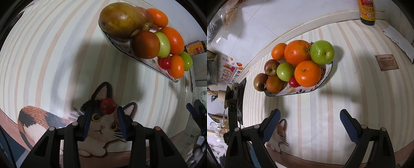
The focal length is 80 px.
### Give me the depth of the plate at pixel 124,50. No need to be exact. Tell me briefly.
Depth: 5 inches.

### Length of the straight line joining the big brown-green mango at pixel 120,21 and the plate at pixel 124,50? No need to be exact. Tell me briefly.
Looks like 2 inches.

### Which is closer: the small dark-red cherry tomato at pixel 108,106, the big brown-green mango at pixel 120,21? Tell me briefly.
The closer one is the big brown-green mango.

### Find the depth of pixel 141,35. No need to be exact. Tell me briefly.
Depth: 4 inches.

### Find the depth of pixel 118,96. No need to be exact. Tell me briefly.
5 inches or so.

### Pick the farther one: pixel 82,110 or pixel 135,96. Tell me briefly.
It's pixel 135,96.

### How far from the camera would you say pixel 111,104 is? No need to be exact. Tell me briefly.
It's roughly 5 inches from the lens.

